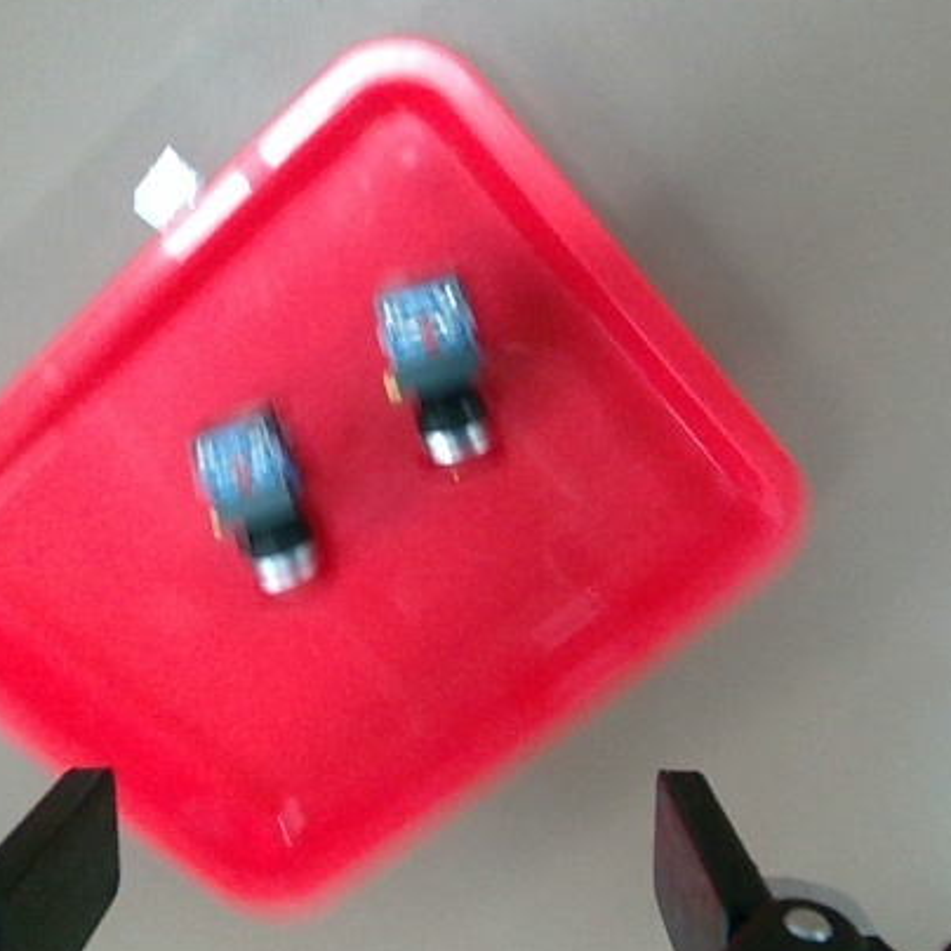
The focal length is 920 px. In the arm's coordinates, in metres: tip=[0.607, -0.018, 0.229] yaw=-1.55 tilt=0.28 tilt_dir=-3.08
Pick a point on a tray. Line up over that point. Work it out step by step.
Tray: at (464, 624)
Spot straight below the gripper: (412, 409)
Error right in the image ~ 0.020 m
Error up in the image ~ -0.110 m
Image right, in the arm's axes = (cos(yaw), sin(yaw)) = (cos(-1.55), sin(-1.55)) = (0.021, -1.000)
Image up, in the arm's axes = (-sin(yaw), cos(yaw)) = (1.000, 0.021)
Move = error right * image right + error up * image up = 0.020 * (0.021, -1.000) + (-0.110) * (1.000, 0.021) = (-0.110, -0.022) m
New position = tip + move = (0.607, -0.018) + (-0.110, -0.022) = (0.497, -0.040) m
Distance to move = sqrt((-0.110)**2 + (-0.022)**2) = 0.112 m
Lined up before moving (within 0.02 m)? 0.112 >= 0.02, so no
